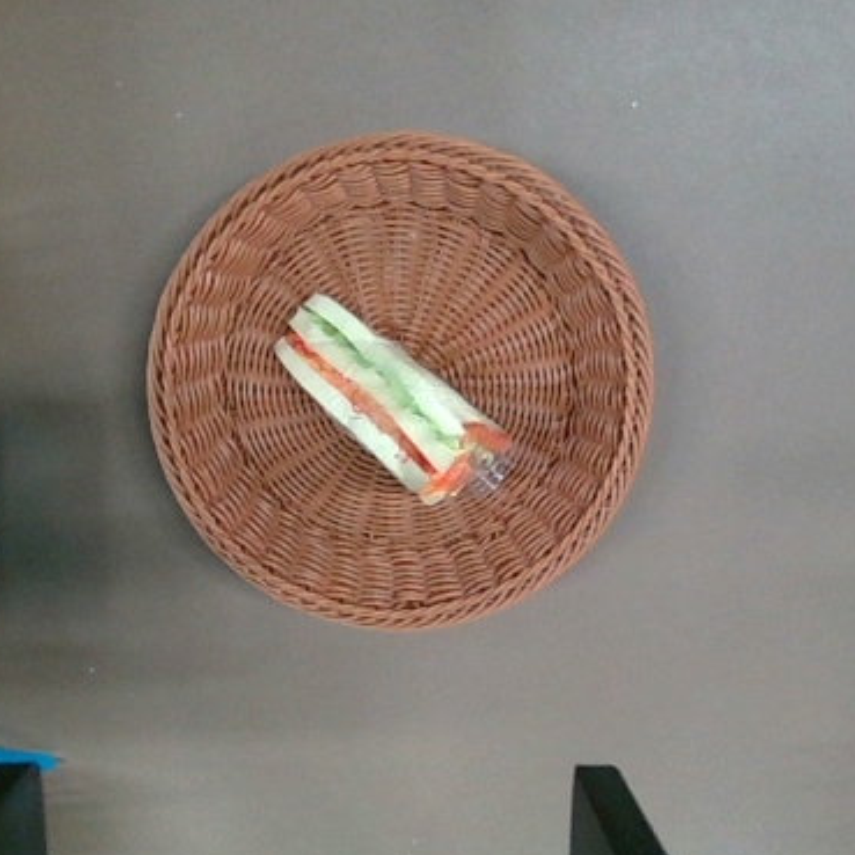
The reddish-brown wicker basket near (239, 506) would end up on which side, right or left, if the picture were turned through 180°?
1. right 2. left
1
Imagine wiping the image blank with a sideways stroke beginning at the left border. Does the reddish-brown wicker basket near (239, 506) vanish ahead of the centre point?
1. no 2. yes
2
